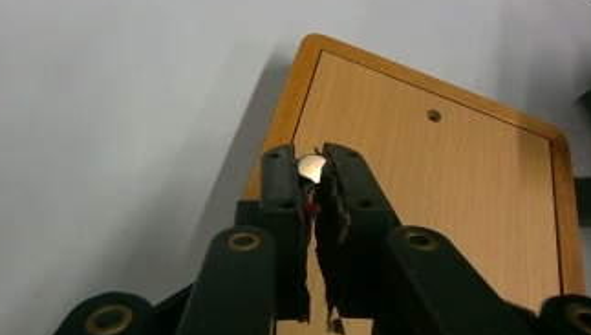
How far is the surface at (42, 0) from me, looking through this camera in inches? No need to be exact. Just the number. 6
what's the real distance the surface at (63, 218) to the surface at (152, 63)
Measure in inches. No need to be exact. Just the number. 3
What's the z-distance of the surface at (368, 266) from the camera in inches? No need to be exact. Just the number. 3
